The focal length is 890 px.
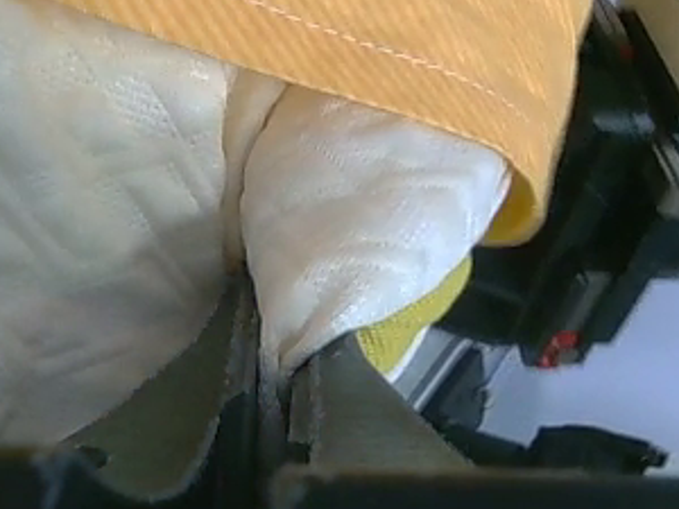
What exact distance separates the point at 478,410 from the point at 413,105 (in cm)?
59.3

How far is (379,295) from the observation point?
0.120 m

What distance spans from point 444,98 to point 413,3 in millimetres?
14

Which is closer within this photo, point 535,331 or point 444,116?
point 444,116

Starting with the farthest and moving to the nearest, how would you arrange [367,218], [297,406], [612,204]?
[612,204]
[367,218]
[297,406]

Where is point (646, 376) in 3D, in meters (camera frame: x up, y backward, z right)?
(-0.113, -0.836, 0.285)

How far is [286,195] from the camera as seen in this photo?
0.126 meters

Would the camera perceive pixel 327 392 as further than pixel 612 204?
No

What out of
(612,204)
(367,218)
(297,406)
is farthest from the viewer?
(612,204)

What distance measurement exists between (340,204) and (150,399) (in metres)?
0.043

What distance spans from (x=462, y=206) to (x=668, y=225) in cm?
12.9

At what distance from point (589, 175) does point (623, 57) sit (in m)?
0.038

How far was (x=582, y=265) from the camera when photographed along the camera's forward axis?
0.257 m

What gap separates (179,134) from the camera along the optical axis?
0.402 ft

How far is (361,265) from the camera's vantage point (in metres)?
0.121

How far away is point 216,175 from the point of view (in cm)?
12.8

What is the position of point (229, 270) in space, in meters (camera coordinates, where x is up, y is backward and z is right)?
(-0.002, -0.139, -0.017)

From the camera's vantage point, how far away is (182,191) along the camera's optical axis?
0.127 m

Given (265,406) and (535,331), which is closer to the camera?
(265,406)

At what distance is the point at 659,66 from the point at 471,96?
132 millimetres

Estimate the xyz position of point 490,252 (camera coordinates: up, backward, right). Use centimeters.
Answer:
(0.1, -27.8, 4.7)

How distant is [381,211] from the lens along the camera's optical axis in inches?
4.91

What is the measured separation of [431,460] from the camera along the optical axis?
79 mm
